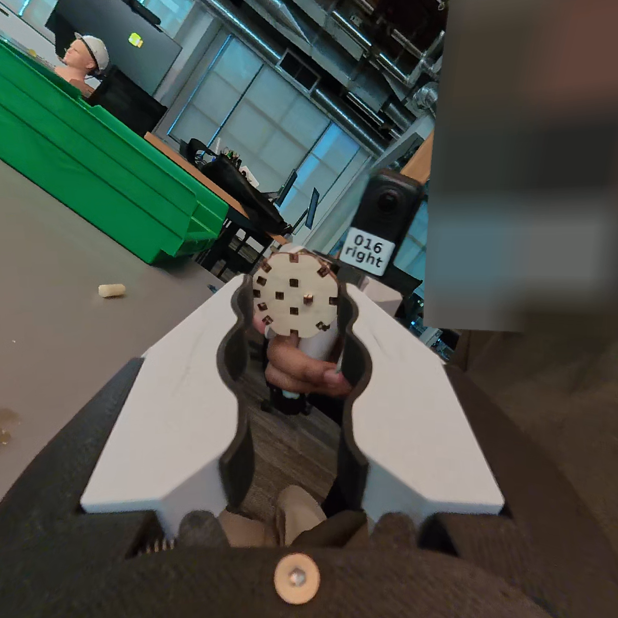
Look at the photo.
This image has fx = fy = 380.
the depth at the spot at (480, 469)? 68 millimetres
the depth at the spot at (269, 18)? 4954 millimetres
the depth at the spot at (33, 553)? 54 millimetres
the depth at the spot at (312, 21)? 4659 millimetres
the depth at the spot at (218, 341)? 99 millimetres
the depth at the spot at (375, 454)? 70 millimetres
